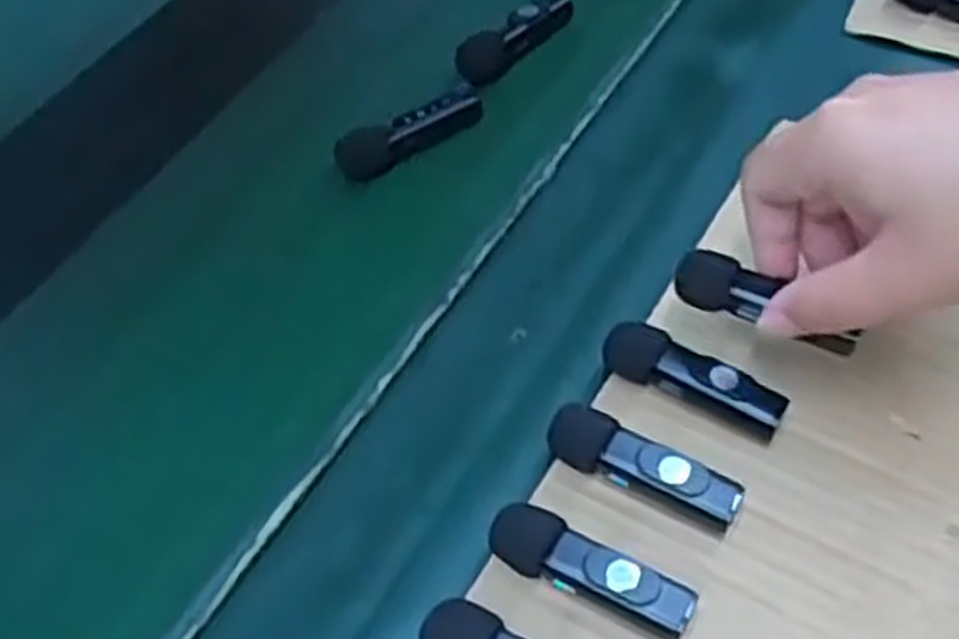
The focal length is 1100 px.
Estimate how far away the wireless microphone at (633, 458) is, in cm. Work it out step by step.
Edges: (550, 422), (737, 515)
True size parallel to the image plane ~ 6.6 cm
Size in the image = sqrt((737 - 550)**2 + (515 - 422)**2) = 209 px
Distance from the camera = focal length * true size / size in the image = 1100 * 6.6 / 209 = 34.7 cm
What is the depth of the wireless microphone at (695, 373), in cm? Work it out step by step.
Edges: (605, 339), (784, 415)
True size parallel to the image plane ~ 6.5 cm
Size in the image = sqrt((784 - 605)**2 + (415 - 339)**2) = 194 px
Distance from the camera = focal length * true size / size in the image = 1100 * 6.5 / 194 = 36.9 cm
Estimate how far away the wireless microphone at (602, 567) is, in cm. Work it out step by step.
Edges: (493, 520), (691, 619)
True size parallel to the image plane ~ 6.6 cm
Size in the image = sqrt((691 - 493)**2 + (619 - 520)**2) = 221 px
Distance from the camera = focal length * true size / size in the image = 1100 * 6.6 / 221 = 32.9 cm
